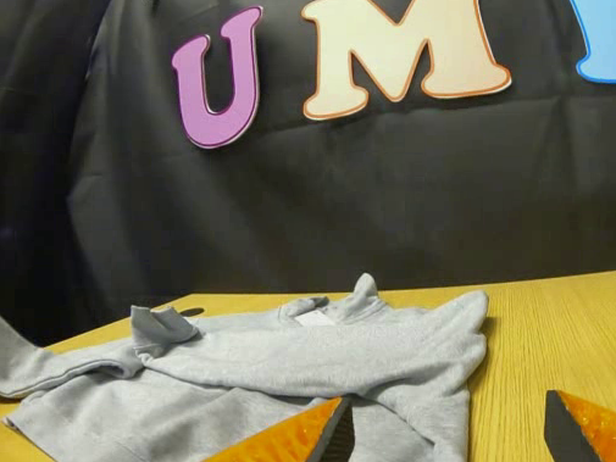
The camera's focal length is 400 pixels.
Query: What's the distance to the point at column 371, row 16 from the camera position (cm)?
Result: 61.1 centimeters
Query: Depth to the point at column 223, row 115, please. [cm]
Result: 76.5 centimeters
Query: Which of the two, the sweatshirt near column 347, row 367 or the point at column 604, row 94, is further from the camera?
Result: The point at column 604, row 94
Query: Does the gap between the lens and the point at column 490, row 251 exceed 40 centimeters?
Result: Yes
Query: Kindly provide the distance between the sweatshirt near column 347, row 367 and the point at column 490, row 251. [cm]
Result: 38.0 centimeters
